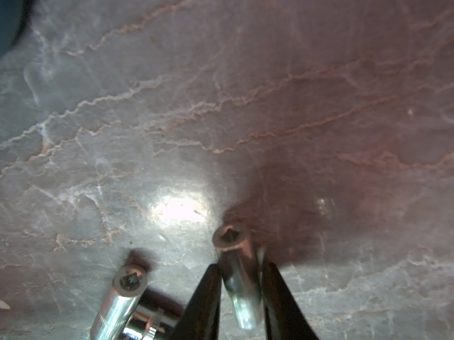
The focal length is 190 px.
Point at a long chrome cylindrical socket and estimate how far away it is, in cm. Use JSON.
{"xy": [237, 262], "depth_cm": 8.3}
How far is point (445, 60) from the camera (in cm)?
6.3
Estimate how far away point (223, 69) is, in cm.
6.9
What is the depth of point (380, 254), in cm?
9.2
